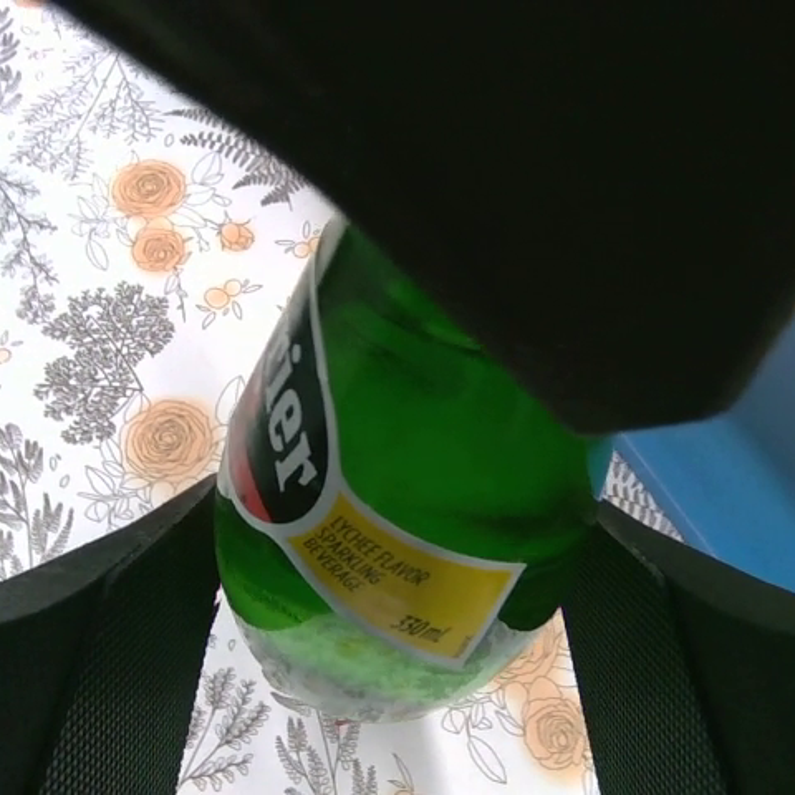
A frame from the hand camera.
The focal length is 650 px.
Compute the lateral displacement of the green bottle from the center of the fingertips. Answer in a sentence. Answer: Centering the tool tip on the green bottle calls for a sideways translation of 0.3cm to the right.
